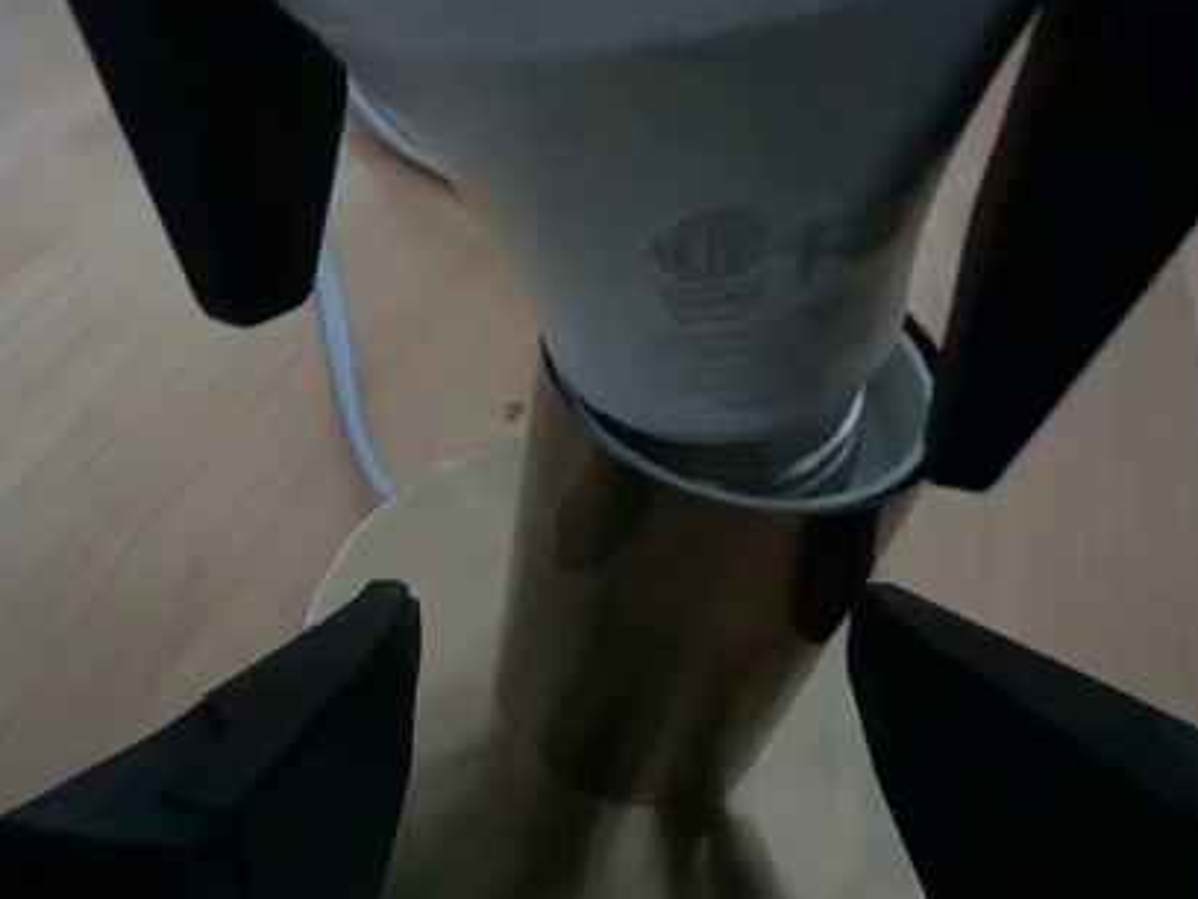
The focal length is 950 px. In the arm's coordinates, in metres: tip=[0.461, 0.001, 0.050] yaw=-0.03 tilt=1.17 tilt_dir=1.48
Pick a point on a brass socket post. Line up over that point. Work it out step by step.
Brass socket post: at (673, 627)
Going straight down, the gripper lands at: (604, 708)
Offset right in the image ≈ 0.001 m
Offset up in the image ≈ -0.008 m, after correcting for the viewing angle (in raw pixels, the point is above the landing spot)
Image right, in the arm's axes = (cos(yaw), sin(yaw)) = (cos(-0.03), sin(-0.03)) = (1.000, -0.030)
Image up, in the arm's axes = (-sin(yaw), cos(yaw)) = (0.030, 1.000)
Move = offset right * image right + offset up * image up = 0.001 * (1.000, -0.030) + (-0.008) * (0.030, 1.000) = (0.001, -0.008) m
New position = tip + move = (0.461, 0.001) + (0.001, -0.008) = (0.462, -0.007) m
Length of the move = sqrt(0.001^2 + (-0.008)^2) = 0.008 m
Already lined up (within 0.02 m)? 0.008 < 0.02, so yes
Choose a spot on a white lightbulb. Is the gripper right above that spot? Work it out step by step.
White lightbulb: at (685, 127)
Going straight down, the gripper lands at: (604, 708)
Offset right in the image ≈ -0.012 m, after correcting for the viewing angle (in raw pixels, the point is right of the landing spot)
Offset up in the image ≈ -0.019 m, after correcting for the viewing angle (in raw pixels, the point is above the landing spot)
Image right, in the arm's axes = (cos(yaw), sin(yaw)) = (cos(-0.03), sin(-0.03)) = (1.000, -0.030)
Image up, in the arm's axes = (-sin(yaw), cos(yaw)) = (0.030, 1.000)
Move = offset right * image right + offset up * image up = -0.012 * (1.000, -0.030) + (-0.019) * (0.030, 1.000) = (-0.013, -0.019) m
New position = tip + move = (0.461, 0.001) + (-0.013, -0.019) = (0.448, -0.018) m
Length of the move = sqrt((-0.013)^2 + (-0.019)^2) = 0.023 m
Lined up (within 0.02 m)? 0.023 >= 0.02, so no
